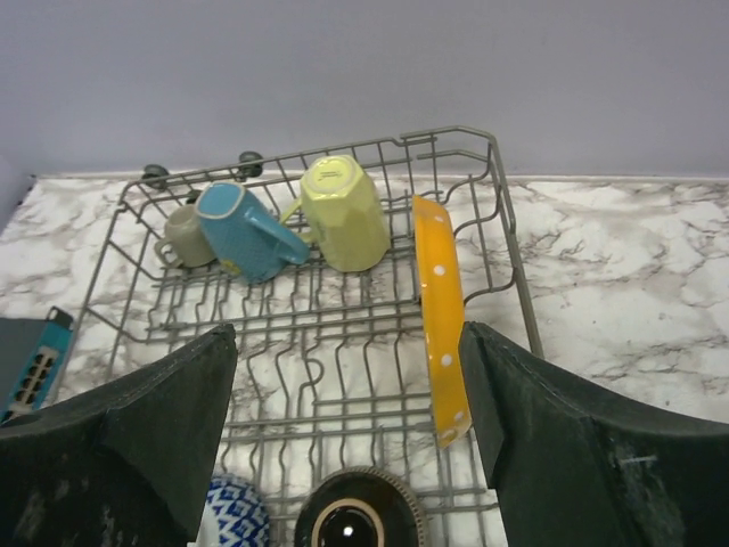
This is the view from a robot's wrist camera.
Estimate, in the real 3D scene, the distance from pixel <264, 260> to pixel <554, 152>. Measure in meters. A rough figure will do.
approx 0.35 m
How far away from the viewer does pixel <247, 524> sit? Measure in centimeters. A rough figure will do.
It's roughly 37 cm from the lens.
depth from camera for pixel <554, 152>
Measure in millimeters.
Roughly 509 mm from the viewpoint.
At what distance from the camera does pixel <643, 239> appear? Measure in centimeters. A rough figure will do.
It's about 47 cm away.
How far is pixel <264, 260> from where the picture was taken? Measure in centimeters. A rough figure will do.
The camera is 50 cm from pixel <264, 260>.
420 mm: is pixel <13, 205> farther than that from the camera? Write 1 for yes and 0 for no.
1
